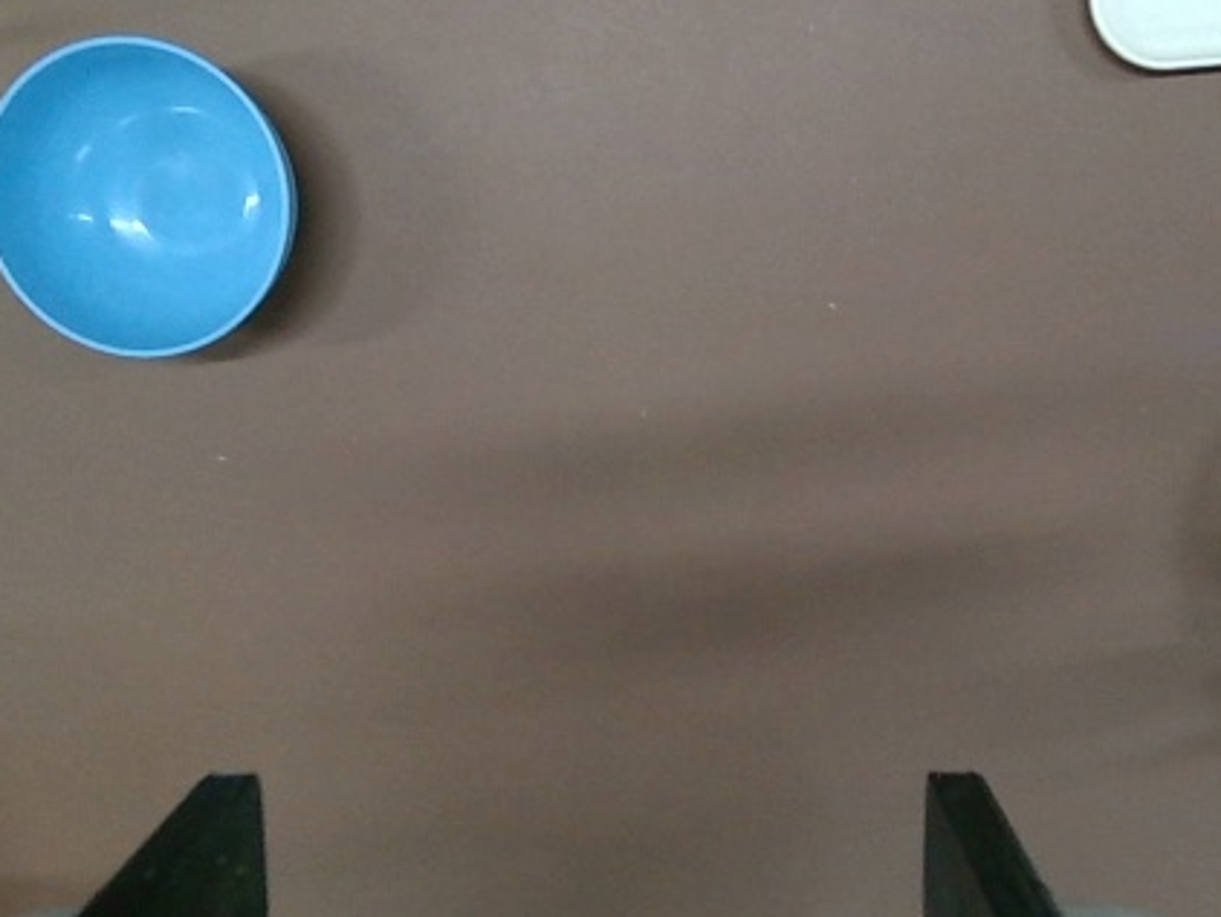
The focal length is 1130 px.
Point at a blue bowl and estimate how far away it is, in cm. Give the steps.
Position in the image: (134, 180)
Edges: (26, 304), (241, 89)
Size in the image = √((241 - 26)² + (304 - 89)²) = 304 px
Actual size ≈ 13.3 cm
Depth = focal length · actual size / size in the image = 1130 · 13.3 / 304 = 49.4 cm
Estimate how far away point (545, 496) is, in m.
0.54
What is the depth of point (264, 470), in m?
0.54
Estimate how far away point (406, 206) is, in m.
0.52
